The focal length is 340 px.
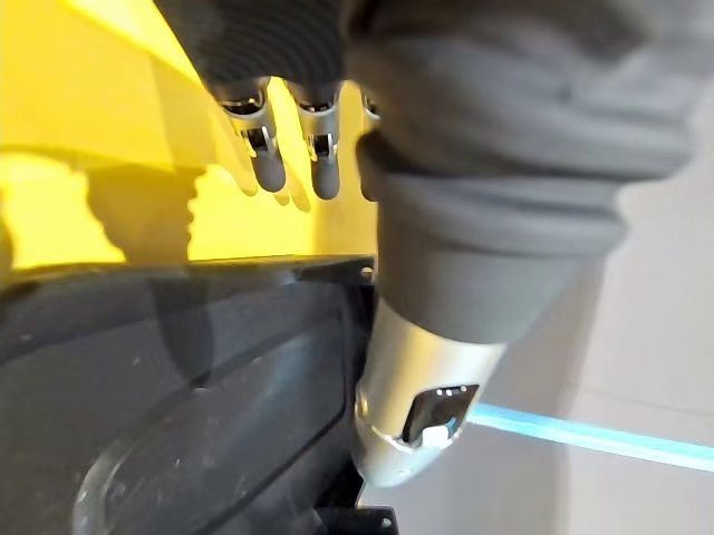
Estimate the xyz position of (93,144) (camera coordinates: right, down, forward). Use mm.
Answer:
(-96, -47, 117)

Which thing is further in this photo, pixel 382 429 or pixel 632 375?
pixel 632 375

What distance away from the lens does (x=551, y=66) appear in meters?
0.040

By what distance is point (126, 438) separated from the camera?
0.098m

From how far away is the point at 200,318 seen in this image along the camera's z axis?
12.1cm

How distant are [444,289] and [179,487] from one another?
0.118 meters

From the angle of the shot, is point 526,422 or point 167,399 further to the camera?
point 526,422

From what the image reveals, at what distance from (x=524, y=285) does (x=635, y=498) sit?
65.0 cm

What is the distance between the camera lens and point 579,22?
38 mm

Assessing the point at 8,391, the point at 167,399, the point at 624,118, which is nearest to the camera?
the point at 624,118

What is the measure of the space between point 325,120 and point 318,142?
1.4cm

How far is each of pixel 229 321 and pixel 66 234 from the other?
2.43 inches

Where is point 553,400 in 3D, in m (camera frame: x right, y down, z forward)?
(0.297, 0.197, 0.533)

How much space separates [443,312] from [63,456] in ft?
0.347

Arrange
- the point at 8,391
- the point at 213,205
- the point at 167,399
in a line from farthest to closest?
the point at 213,205 → the point at 167,399 → the point at 8,391

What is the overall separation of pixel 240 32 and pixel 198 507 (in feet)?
0.482

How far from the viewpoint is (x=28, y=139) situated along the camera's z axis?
103 mm

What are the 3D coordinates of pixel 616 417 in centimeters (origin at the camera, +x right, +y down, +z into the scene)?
(37.9, 21.4, 50.9)

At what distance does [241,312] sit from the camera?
0.453 ft

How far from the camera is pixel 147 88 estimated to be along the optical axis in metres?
0.127

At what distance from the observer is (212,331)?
12.6 cm

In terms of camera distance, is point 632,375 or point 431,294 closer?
point 431,294

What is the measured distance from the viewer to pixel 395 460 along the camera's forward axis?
10.2cm
